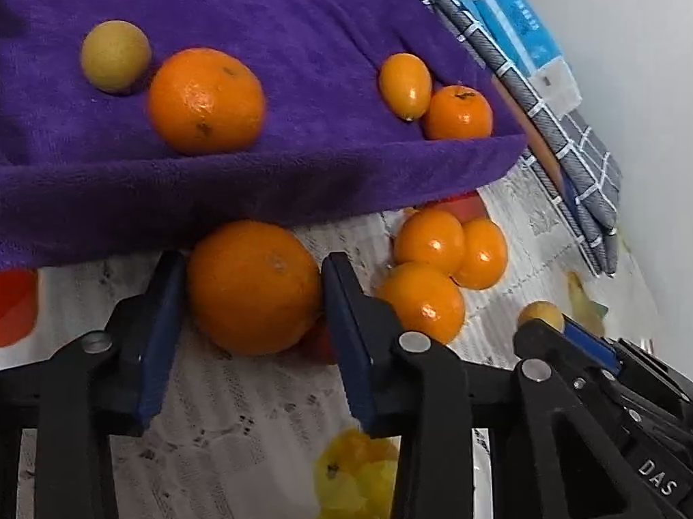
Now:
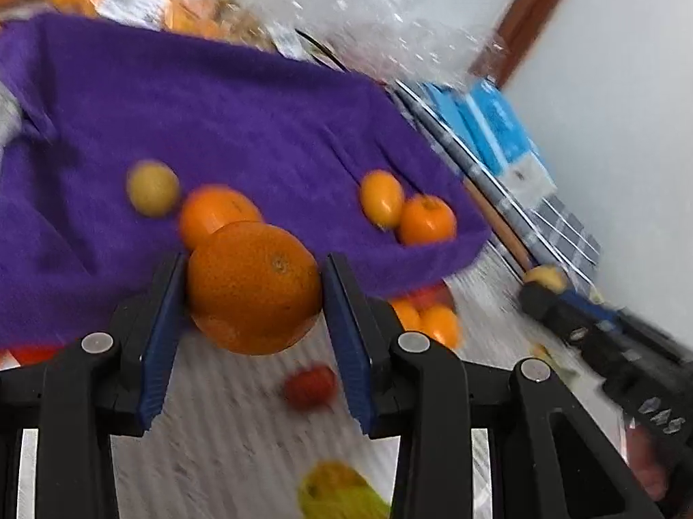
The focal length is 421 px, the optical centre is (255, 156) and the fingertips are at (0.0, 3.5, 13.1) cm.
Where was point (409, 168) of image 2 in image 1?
[433, 58]
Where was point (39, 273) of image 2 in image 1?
out of view
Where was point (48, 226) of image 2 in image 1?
out of view
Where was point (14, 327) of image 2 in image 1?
out of view
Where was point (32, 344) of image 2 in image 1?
out of view
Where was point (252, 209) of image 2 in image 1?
[250, 77]
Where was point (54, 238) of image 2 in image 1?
out of view
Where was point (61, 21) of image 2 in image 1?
out of view
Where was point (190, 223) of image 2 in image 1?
[160, 94]
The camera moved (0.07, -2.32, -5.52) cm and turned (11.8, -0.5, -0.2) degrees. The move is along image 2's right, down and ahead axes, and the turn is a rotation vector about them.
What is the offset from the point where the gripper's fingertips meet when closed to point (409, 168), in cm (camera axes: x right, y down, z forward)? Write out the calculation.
Match in image 1: (433, 58)
Lens distortion: too large to triangulate
Depth by eye ≈ 35.4 cm
Right of the camera ≈ 13.7 cm
Down from the camera ≈ 1.0 cm
From the fingertips = (right, down, depth) − fingertips = (13.7, 1.0, 35.4) − (0.0, 3.5, 13.1) = (13.7, -2.5, 22.3) cm
Between the fingers? no
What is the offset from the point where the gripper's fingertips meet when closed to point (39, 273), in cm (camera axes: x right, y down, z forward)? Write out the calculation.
Match in image 1: out of view, so can't triangulate
Depth by eye ≈ 12.5 cm
Right of the camera ≈ -7.3 cm
Down from the camera ≈ 4.0 cm
From the fingertips = (right, down, depth) − fingertips = (-7.3, 4.0, 12.5) − (0.0, 3.5, 13.1) = (-7.3, 0.5, -0.6) cm
Between the fingers? no
